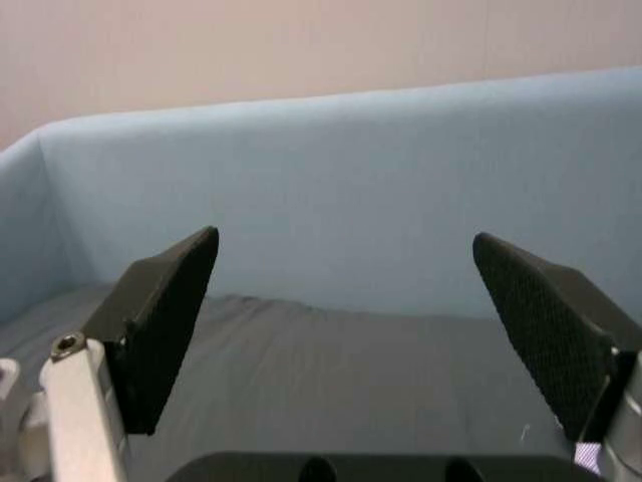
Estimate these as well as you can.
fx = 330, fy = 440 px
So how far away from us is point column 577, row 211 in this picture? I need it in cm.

~62.8cm

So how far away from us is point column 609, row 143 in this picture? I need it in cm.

~58.9cm

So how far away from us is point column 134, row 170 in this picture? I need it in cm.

~86.4cm

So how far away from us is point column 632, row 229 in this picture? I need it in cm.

~61.6cm

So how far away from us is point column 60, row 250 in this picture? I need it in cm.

~95.8cm

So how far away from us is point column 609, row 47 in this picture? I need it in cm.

~64.5cm

